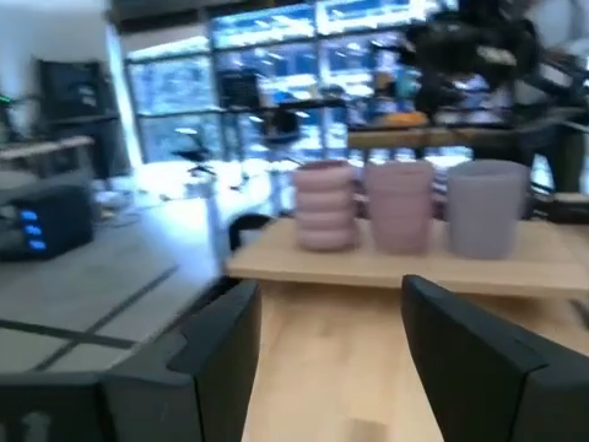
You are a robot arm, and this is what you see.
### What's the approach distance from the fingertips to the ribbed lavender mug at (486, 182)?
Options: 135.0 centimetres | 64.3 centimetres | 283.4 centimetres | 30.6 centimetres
30.6 centimetres

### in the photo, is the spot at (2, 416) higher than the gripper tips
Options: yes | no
no

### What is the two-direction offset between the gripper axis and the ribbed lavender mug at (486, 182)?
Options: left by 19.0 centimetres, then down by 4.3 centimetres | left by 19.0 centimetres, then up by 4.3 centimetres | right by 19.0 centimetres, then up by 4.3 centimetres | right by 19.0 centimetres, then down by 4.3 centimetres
right by 19.0 centimetres, then down by 4.3 centimetres

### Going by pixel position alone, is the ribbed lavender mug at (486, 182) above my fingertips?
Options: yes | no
yes

